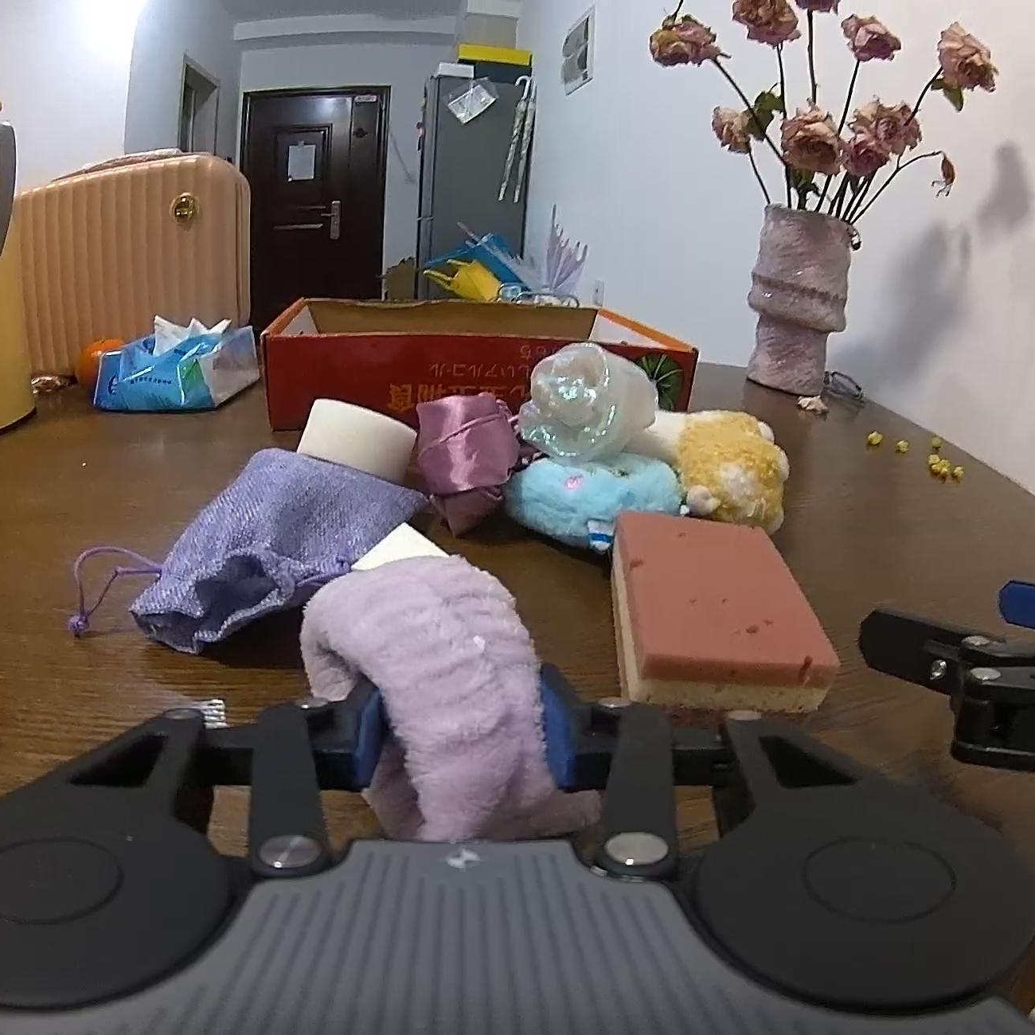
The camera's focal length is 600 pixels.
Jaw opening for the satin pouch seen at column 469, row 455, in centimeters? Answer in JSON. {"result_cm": 5.3}
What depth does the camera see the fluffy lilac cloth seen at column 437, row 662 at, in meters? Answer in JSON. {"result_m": 0.128}
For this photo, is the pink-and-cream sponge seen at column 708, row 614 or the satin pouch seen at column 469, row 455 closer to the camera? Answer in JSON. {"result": "pink-and-cream sponge"}
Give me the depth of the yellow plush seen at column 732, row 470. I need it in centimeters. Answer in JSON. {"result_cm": 26.9}
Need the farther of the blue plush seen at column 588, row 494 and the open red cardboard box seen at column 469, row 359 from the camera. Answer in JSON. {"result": "open red cardboard box"}
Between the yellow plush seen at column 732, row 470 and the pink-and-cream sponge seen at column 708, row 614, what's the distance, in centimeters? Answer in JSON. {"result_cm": 10.8}
